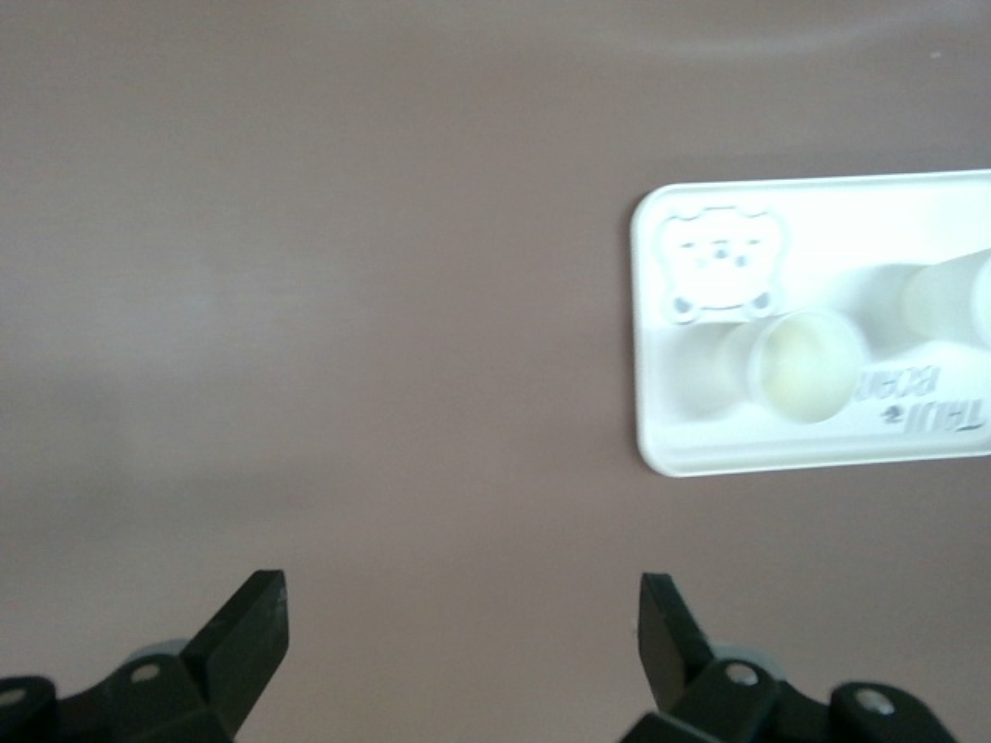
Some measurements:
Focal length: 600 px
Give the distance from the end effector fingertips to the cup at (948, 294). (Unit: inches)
16.5 in

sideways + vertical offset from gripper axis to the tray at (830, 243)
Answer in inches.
Right by 10.4 in and up by 5.5 in

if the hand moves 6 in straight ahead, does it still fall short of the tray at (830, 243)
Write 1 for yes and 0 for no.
1

